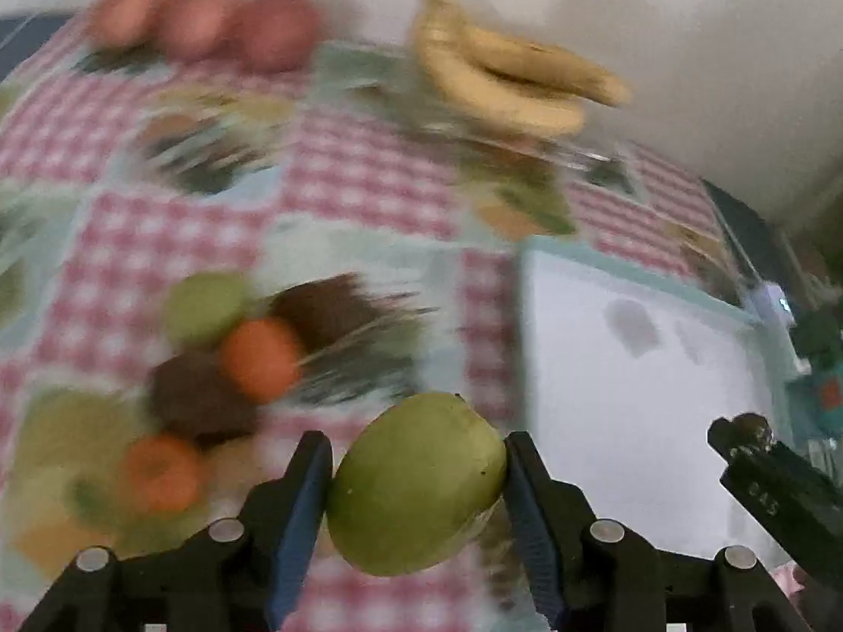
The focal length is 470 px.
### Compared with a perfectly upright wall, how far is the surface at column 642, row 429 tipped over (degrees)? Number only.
89

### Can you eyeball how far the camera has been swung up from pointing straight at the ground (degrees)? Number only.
35

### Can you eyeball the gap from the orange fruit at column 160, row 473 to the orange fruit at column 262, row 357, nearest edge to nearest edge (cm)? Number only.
3.6

